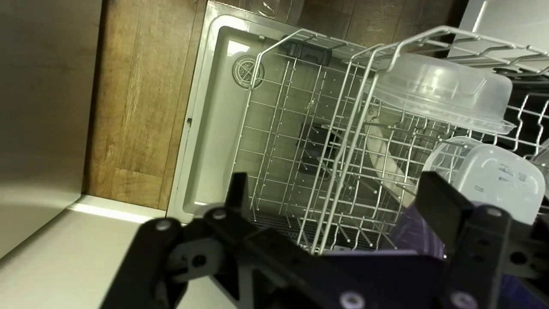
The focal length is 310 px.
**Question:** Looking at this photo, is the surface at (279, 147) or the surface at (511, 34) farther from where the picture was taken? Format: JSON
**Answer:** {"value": "surface at (279, 147)"}

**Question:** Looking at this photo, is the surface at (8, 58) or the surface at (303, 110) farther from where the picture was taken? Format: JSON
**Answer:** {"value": "surface at (303, 110)"}

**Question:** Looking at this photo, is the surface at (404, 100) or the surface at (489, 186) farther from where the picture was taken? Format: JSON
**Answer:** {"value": "surface at (489, 186)"}

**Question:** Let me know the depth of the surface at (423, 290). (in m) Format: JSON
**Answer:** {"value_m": 0.083}

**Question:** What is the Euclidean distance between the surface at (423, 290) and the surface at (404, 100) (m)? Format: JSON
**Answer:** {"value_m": 0.302}

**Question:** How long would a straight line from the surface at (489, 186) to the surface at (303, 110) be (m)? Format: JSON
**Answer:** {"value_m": 0.513}

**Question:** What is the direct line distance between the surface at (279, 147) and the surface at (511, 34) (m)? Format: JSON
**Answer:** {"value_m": 0.583}

